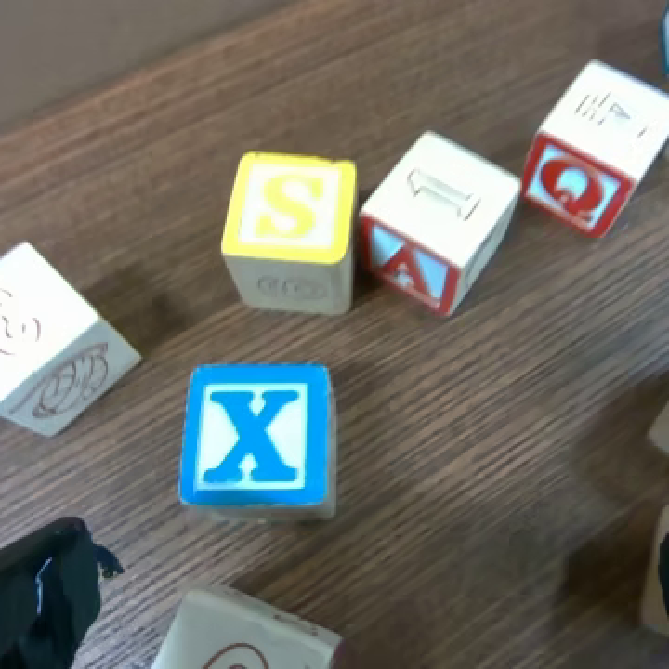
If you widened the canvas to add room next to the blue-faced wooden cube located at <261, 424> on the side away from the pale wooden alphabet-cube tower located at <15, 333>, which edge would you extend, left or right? right
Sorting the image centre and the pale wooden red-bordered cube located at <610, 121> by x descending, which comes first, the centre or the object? the object
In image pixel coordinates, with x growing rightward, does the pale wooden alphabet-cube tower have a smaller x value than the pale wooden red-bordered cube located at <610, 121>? yes
